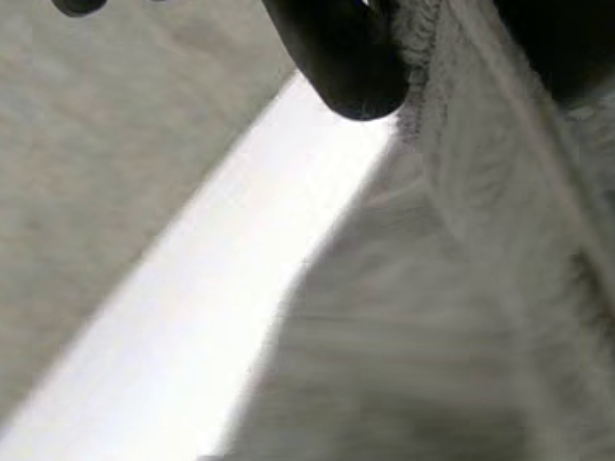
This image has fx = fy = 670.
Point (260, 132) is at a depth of 68.6 cm.
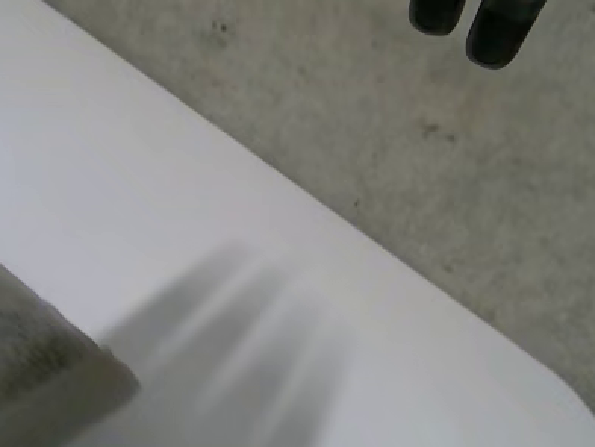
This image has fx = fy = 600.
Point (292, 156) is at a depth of 54.0 cm.
